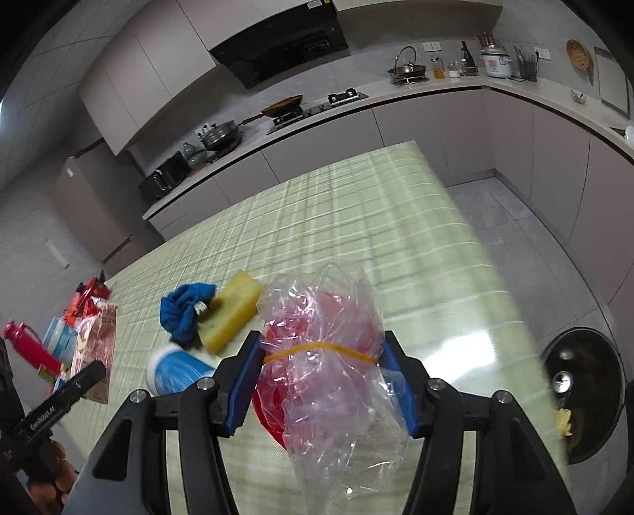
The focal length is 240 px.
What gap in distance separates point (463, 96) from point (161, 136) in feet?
8.536

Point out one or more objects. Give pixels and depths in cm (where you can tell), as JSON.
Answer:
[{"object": "black bin", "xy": [587, 396]}, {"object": "carton", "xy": [99, 336]}, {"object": "blue cloth", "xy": [184, 309], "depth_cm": 26.1}, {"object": "yellow sponge", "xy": [232, 313], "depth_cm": 27.1}, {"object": "crumpled clear plastic bag", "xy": [321, 301]}]

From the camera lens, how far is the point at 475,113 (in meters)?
1.134

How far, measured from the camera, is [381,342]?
0.108 meters

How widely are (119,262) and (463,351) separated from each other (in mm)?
2816

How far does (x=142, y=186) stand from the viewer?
1.723 m

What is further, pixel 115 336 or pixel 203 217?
pixel 203 217

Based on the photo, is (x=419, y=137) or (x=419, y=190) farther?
(x=419, y=137)

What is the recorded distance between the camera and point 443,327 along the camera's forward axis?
0.588 ft

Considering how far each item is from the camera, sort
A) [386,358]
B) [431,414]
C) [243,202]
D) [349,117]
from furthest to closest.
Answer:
[349,117], [243,202], [386,358], [431,414]

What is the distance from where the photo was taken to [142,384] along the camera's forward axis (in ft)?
0.903

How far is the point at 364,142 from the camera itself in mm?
1404

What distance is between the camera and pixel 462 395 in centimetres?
6.8

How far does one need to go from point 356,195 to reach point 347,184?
0.048 meters

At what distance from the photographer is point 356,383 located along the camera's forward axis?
0.286 ft

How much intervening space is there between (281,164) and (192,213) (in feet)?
2.930

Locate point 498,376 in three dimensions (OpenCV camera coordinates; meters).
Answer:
(0.132, 0.077, 0.131)

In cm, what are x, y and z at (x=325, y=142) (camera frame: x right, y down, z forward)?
(4.3, -84.4, 141.7)
